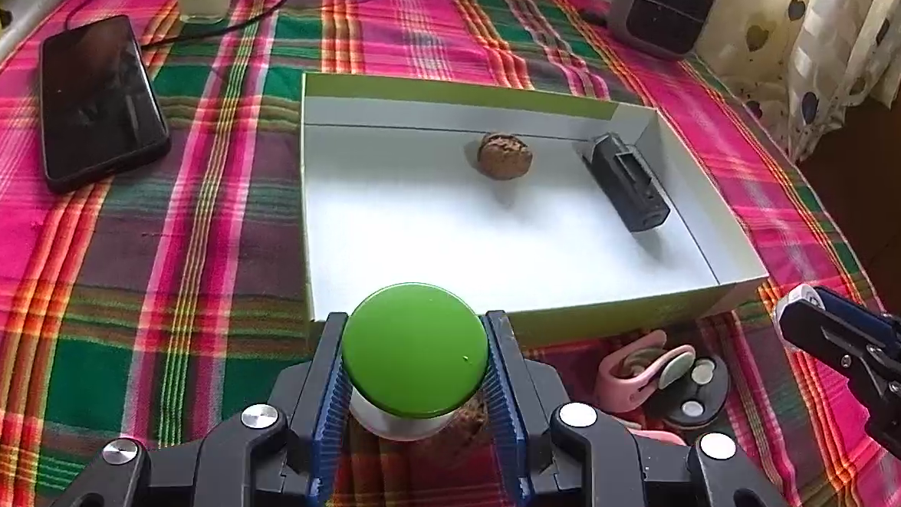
Question: Suppose both were swapped for identical balls at the same spots. Which ball would appear larger, the walnut seen at (504, 156) or the domed green lid seen at (414, 348)?
A: the walnut
B: the domed green lid
Answer: B

Question: If the camera had to dodge the black phone seen at (98, 99), which way should it dodge, left or right?
A: left
B: right
Answer: B

Question: If the arm swaps the places of the domed green lid seen at (414, 348) and the black phone seen at (98, 99), which way does the black phone seen at (98, 99) travel in the image, left or right?
A: right
B: left
Answer: A

Question: Using a depth slice that isolates whichever of the domed green lid seen at (414, 348) and the walnut seen at (504, 156) is nearer, would the slice exclude the walnut seen at (504, 156)?
A: yes
B: no
Answer: A

Question: Viewing this photo on a small screen that starts at the top and scrolls down, which of the domed green lid seen at (414, 348) or the walnut seen at (504, 156) comes into view last?
A: the walnut
B: the domed green lid
Answer: B

Question: As a diptych made by cutting this image in two, which panel omits the part of the open shallow box seen at (684, 211), right or left?
A: right
B: left
Answer: B

